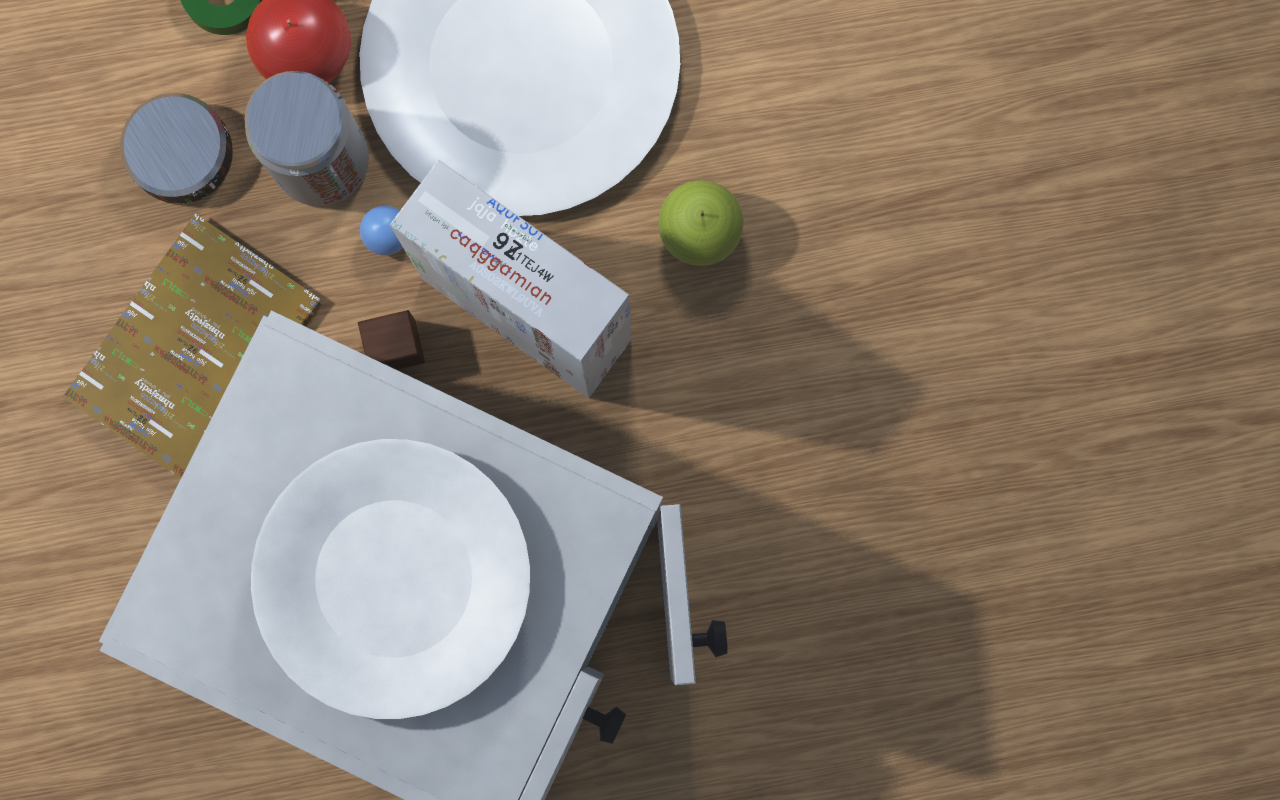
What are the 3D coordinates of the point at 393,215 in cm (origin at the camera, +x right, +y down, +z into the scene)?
(-19.6, -14.7, 159.8)

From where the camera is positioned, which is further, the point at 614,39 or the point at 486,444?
the point at 614,39

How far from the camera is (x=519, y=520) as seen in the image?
1.39 meters

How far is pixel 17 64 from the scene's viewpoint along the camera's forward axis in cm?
164.8

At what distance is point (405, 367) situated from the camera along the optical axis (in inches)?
63.66

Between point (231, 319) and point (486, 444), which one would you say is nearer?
point (486, 444)

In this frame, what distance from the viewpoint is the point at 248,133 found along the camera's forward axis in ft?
4.94

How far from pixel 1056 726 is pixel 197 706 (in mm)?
678

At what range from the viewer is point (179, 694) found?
62.54 inches

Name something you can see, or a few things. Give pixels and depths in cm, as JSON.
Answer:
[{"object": "ball", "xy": [380, 231], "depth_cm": 159.2}, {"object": "jar", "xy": [306, 138], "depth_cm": 150.4}]

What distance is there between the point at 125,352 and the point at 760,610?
1.795 feet

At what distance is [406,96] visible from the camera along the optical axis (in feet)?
5.36

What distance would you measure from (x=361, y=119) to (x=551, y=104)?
0.16 meters

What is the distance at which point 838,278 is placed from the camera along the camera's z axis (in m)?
1.63

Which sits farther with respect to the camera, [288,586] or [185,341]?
[185,341]

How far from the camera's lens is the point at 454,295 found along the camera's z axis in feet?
5.15

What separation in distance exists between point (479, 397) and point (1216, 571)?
60.4 centimetres

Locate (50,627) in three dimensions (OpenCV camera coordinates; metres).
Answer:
(-0.467, 0.180, 1.594)
